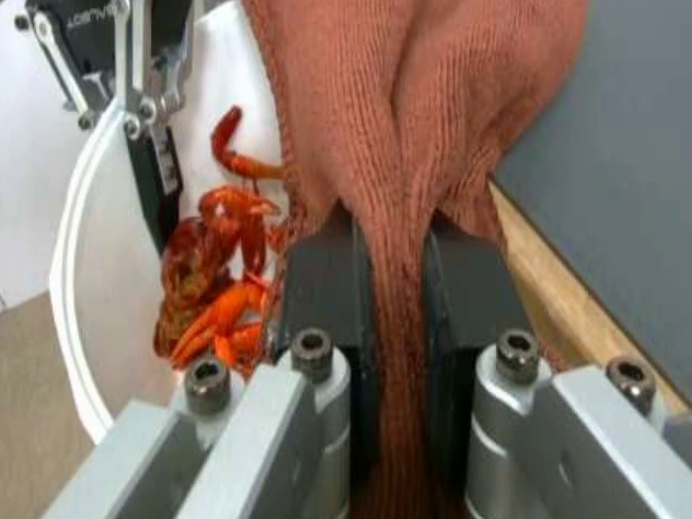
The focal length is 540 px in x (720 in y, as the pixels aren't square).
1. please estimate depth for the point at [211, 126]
It's about 29.7 cm away.
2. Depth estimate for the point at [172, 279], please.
Depth: 26.9 cm.
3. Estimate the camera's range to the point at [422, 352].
It's 10.8 cm away.
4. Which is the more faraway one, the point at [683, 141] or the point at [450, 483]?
The point at [683, 141] is the more distant one.
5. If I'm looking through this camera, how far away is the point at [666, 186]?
Estimated at 14.9 cm.
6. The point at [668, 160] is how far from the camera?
I'd estimate 15.5 cm.
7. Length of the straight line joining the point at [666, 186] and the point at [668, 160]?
Around 0.9 cm.
